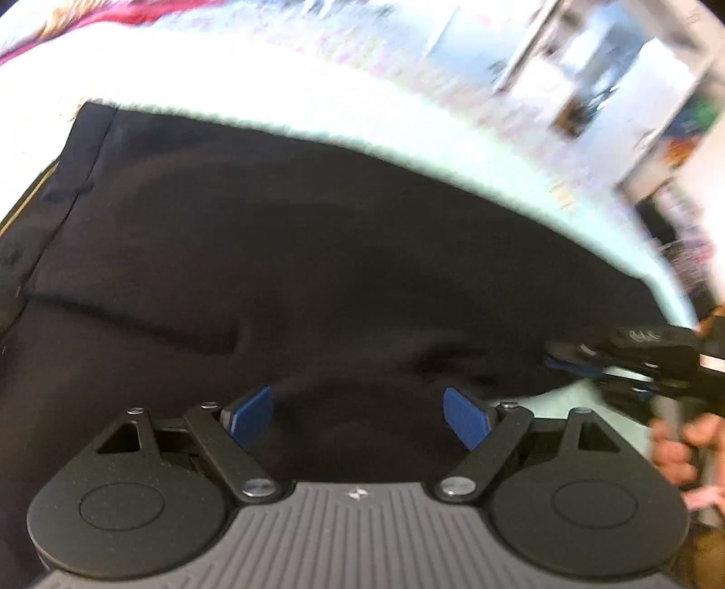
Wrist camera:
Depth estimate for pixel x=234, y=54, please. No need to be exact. 479 millimeters.
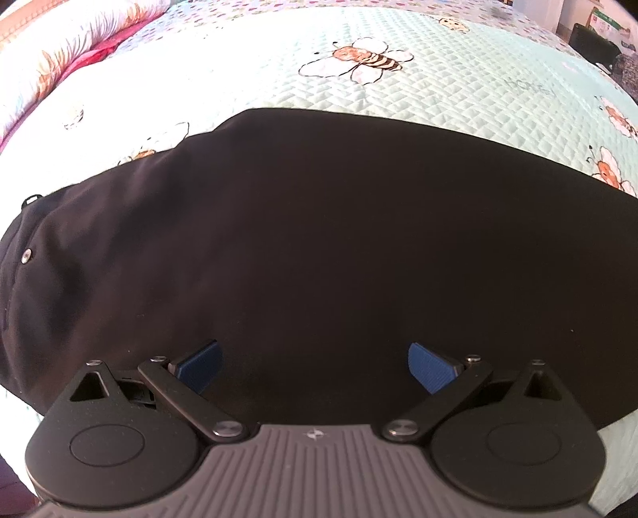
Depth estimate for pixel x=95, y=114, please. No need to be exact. 362 millimeters.
